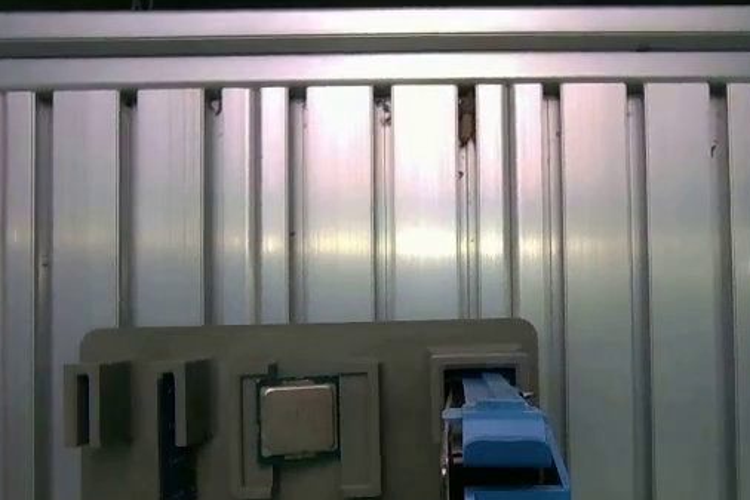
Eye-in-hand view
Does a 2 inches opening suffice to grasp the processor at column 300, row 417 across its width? Yes
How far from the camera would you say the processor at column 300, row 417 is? It's roughly 26 centimetres from the lens.
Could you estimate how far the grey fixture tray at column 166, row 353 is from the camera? It's 26 centimetres away.
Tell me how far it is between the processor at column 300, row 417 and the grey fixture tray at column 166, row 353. I'd say 7 centimetres.
